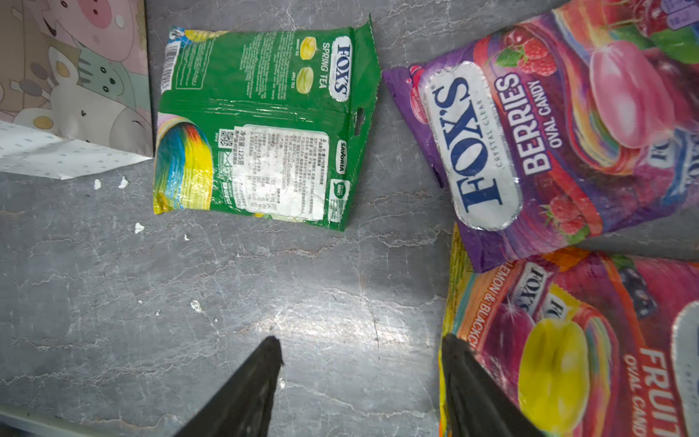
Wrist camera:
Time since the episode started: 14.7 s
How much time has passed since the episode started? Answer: 14.7 s
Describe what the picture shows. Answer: A gripper's two dark fingers reach over a grey, veined surface holding three colourful Fox's candy packets, with part of a box printed with cartoon animals in the top left corner.
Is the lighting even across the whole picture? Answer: No, there is a bright patch of glare on the grey surface near the bottom, and the corners are darker.
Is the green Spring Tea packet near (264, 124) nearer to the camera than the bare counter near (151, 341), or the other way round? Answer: green Spring Tea packet
